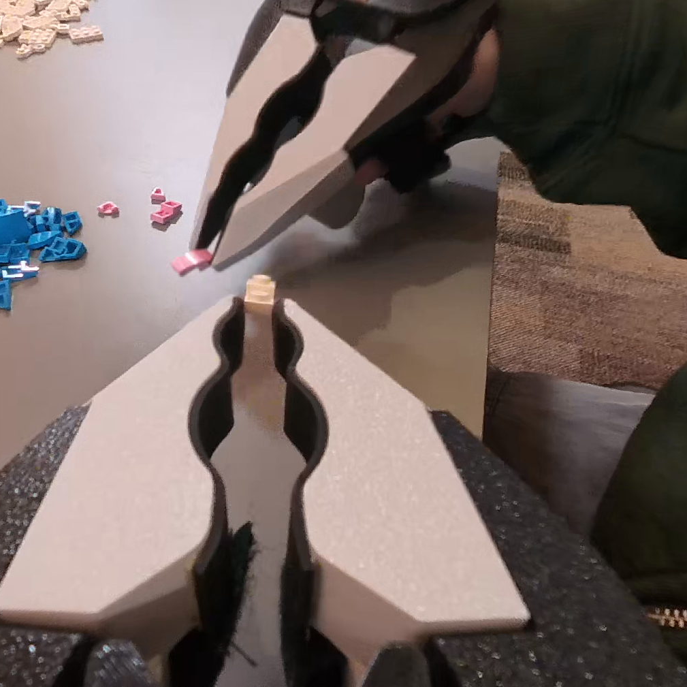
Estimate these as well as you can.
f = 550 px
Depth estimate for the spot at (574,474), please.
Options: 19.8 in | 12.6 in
12.6 in
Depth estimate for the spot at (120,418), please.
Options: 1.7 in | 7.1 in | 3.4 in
3.4 in
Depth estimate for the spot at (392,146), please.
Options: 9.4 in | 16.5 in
9.4 in
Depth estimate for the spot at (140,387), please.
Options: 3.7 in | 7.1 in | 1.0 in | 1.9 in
3.7 in
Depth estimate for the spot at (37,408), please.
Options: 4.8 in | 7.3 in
7.3 in
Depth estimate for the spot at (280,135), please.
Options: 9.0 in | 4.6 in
9.0 in
